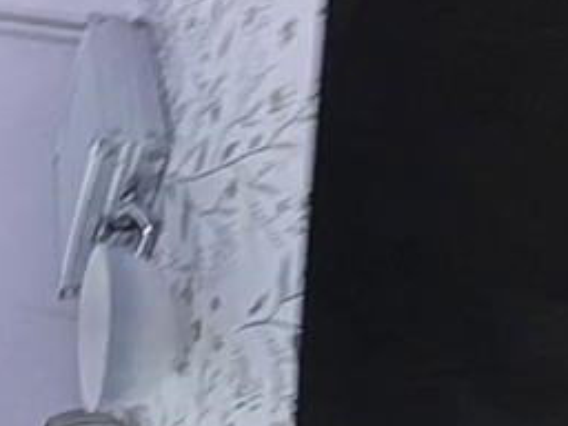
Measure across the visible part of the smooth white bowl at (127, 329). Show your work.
Physical span: about 10.3 cm
Opposite edges: (129, 251), (129, 402)
Span in the image = 402 - 251 = 151 px
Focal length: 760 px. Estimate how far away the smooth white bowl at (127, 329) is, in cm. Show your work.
Distance = focal length * physical span / span in the image = 760 * 10.3 / 151 = 51.8 cm
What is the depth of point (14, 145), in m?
0.872
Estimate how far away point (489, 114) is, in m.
0.238
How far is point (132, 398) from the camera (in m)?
0.509
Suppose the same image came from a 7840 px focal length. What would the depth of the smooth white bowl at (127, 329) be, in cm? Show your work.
Distance = focal length * physical span / span in the image = 7840 * 10.3 / 151 = 534.8 cm
